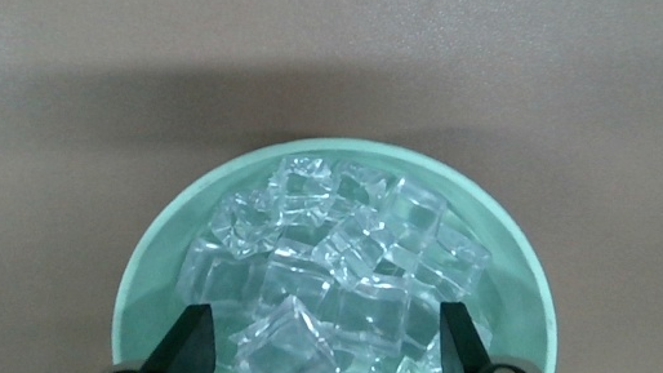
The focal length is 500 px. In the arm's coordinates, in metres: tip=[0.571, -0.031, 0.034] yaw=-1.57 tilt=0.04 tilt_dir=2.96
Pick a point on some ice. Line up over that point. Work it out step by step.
Ice: at (330, 300)
Going straight down, the gripper lands at: (328, 298)
Error right in the image ≈ 0.001 m
Error up in the image ≈ -0.001 m
Image right, in the arm's axes = (cos(yaw), sin(yaw)) = (cos(-1.57), sin(-1.57)) = (0.001, -1.000)
Image up, in the arm's axes = (-sin(yaw), cos(yaw)) = (1.000, 0.001)
Move = error right × image right + error up × image up = 0.001 × (0.001, -1.000) + (-0.001) × (1.000, 0.001) = (-0.001, -0.001) m
New position = tip + move = (0.571, -0.031) + (-0.001, -0.001) = (0.570, -0.032) m
Length of the move = √((-0.001)² + (-0.001)²) = 0.001 m
Lined up before moving (within 0.02 m)? 0.001 < 0.02, so yes
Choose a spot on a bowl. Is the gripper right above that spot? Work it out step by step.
Bowl: at (150, 267)
Going straight down, the gripper lands at: (328, 298)
Error right in the image ≈ -0.054 m
Error up in the image ≈ 0.021 m
Image right, in the arm's axes = (cos(yaw), sin(yaw)) = (cos(-1.57), sin(-1.57)) = (0.001, -1.000)
Image up, in the arm's axes = (-sin(yaw), cos(yaw)) = (1.000, 0.001)
Move = error right × image right + error up × image up = -0.054 × (0.001, -1.000) + 0.021 × (1.000, 0.001) = (0.021, 0.054) m
New position = tip + move = (0.571, -0.031) + (0.021, 0.054) = (0.592, 0.023) m
Length of the move = √(0.021² + 0.054²) = 0.058 m
Lined up (within 0.02 m)? 0.058 ≥ 0.02, so no
